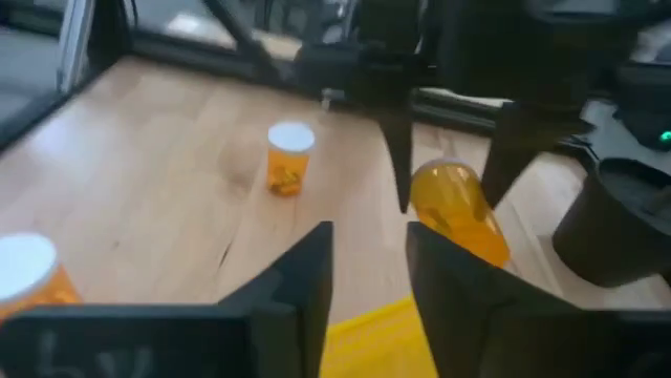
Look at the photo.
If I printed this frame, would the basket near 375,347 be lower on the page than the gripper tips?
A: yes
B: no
A
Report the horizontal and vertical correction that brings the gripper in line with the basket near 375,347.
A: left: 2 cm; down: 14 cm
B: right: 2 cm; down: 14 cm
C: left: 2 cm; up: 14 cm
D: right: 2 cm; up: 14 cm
B
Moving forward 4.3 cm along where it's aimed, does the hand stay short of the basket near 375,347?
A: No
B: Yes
B
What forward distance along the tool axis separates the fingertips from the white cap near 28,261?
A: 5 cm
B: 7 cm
B
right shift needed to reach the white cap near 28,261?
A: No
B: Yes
A
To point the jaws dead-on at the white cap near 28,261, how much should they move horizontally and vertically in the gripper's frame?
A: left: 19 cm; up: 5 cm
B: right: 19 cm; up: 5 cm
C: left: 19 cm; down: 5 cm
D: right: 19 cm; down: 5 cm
C
